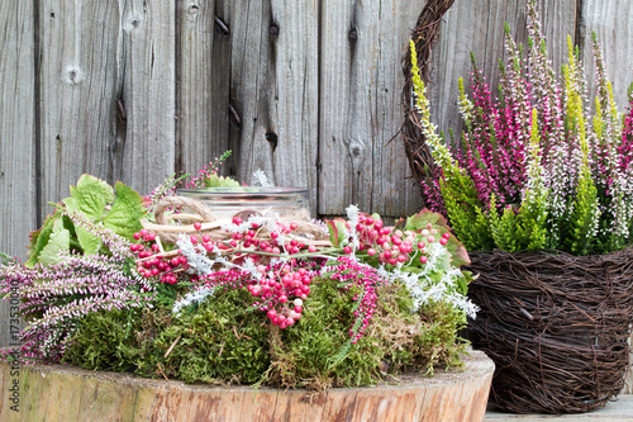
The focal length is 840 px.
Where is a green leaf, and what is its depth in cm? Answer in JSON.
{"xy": [125, 212], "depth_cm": 65.5}
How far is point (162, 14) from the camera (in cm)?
85.0
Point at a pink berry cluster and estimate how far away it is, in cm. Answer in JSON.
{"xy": [274, 288], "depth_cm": 56.9}
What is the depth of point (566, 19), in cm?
85.7
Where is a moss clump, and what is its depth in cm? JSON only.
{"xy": [267, 346], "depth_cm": 57.0}
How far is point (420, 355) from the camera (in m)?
0.60
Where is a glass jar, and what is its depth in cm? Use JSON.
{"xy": [251, 200], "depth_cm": 65.7}
